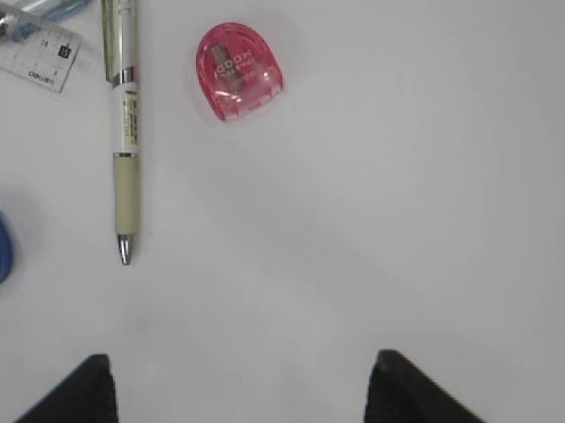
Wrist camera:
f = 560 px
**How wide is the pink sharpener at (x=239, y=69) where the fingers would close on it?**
roughly 4 cm

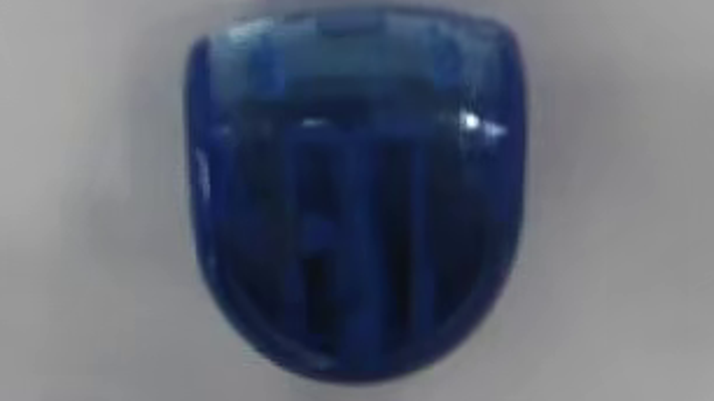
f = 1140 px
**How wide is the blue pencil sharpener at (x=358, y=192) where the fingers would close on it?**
roughly 4 cm

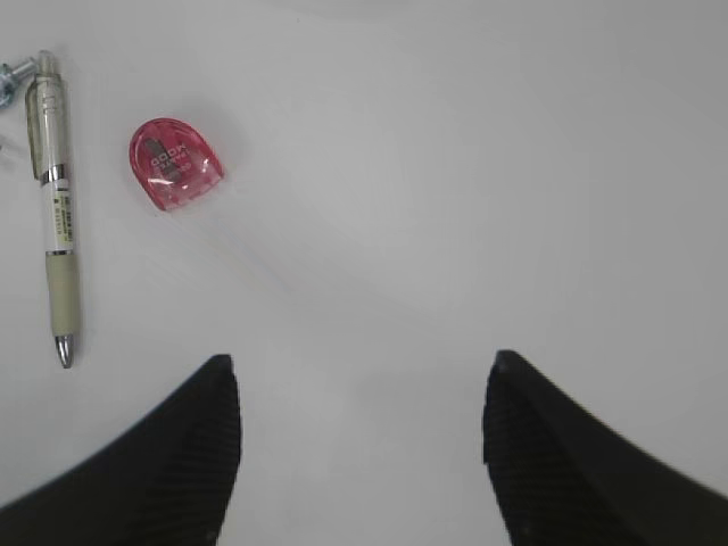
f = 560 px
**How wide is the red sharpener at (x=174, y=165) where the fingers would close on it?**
roughly 4 cm

